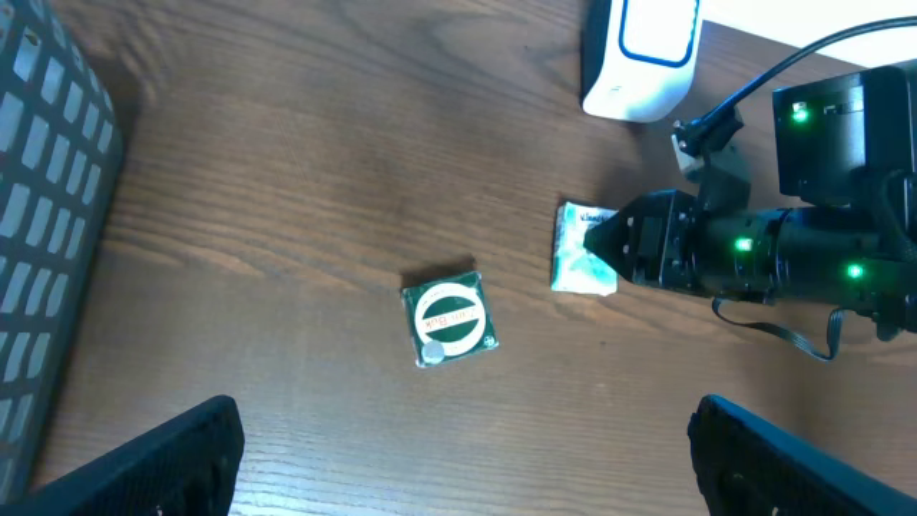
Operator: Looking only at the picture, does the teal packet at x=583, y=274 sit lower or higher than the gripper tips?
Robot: Higher
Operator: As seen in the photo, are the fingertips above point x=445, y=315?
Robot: No
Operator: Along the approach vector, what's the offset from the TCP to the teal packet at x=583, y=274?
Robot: Approximately 28.9 centimetres
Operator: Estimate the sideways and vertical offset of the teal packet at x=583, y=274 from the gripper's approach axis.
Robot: 10.6 centimetres to the right and 11.9 centimetres down
